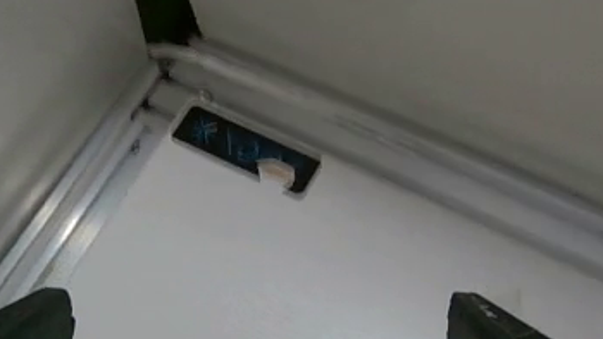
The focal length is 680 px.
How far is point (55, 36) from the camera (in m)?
0.441
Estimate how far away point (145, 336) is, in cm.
44.4
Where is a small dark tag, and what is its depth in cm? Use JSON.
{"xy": [240, 147], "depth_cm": 49.2}
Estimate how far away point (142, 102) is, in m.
0.534
